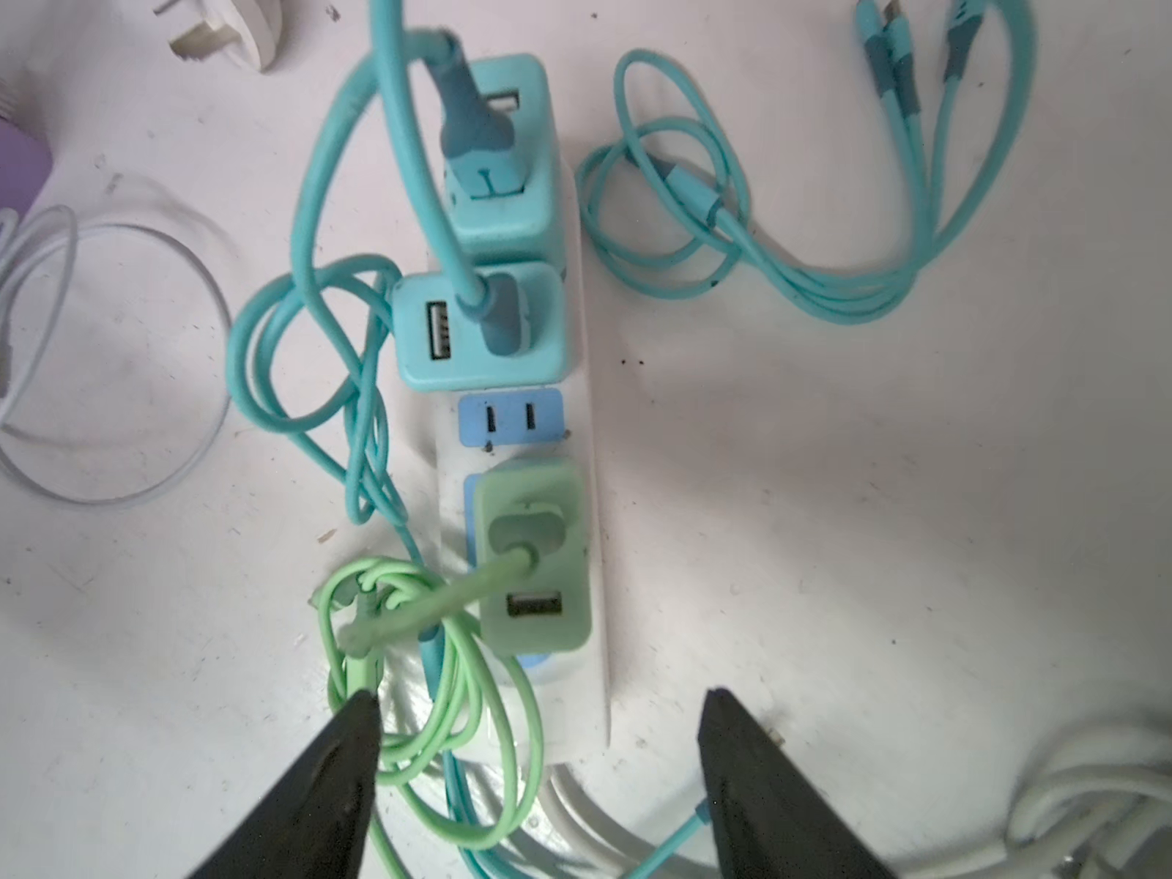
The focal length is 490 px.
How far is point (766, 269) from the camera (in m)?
0.176
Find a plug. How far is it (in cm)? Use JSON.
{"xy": [255, 34], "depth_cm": 17.8}
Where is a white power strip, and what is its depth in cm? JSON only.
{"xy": [568, 675], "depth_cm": 15.3}
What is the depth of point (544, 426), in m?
0.155
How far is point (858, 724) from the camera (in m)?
0.177
